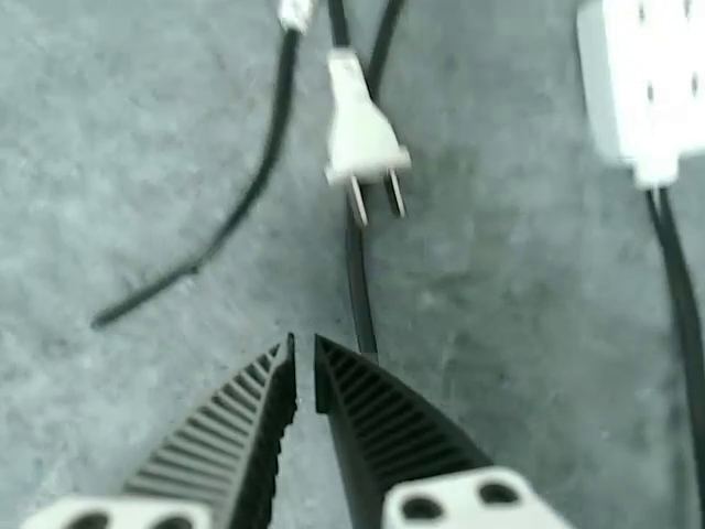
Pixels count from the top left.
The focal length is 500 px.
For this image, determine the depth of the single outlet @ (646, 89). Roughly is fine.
Around 14 cm.
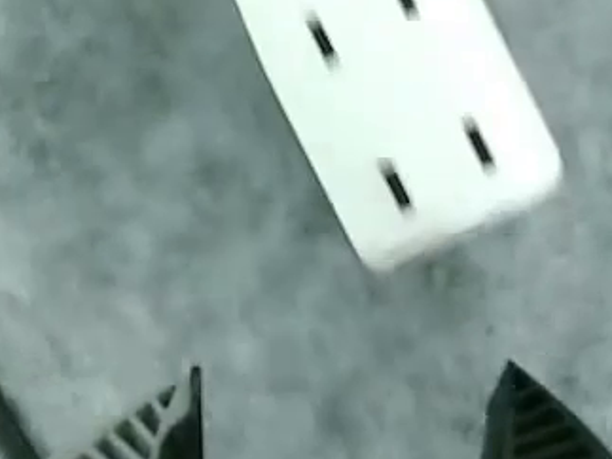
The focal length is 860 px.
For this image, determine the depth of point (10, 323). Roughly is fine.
Around 13 cm.
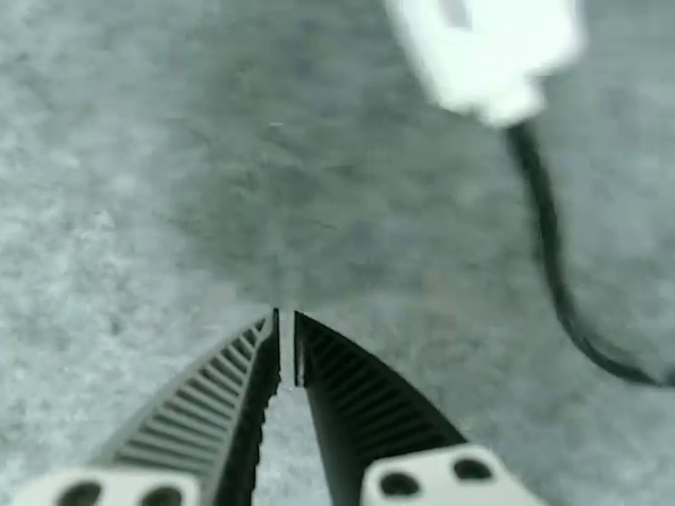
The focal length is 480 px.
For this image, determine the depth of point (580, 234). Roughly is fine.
Around 11 cm.
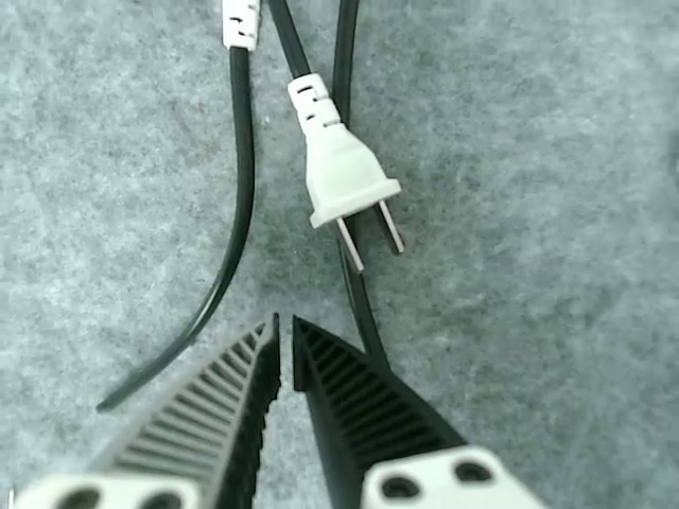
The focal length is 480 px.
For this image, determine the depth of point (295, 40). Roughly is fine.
Around 11 cm.
